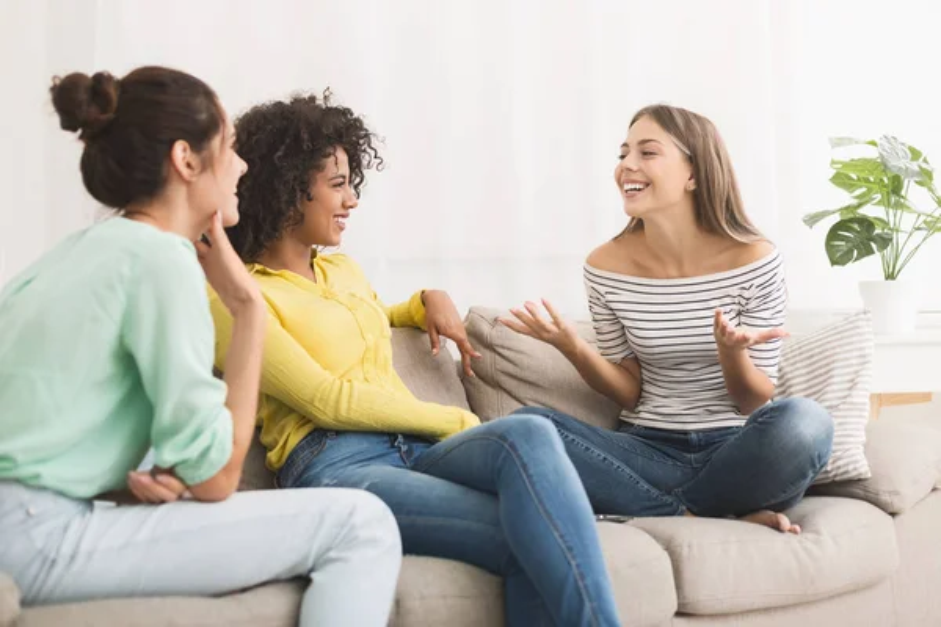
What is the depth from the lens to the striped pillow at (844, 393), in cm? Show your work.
Edge pixels: (827, 323), (824, 484)
Physical span across the view ≈ 34.1 cm
Apparent span = √((827 − 824)² + (484 − 323)²) = 161 px
Focal length ≈ 1190 px
Distance from the camera = focal length × physical span / apparent span = 1190 × 34.1 / 161 = 252.0 cm
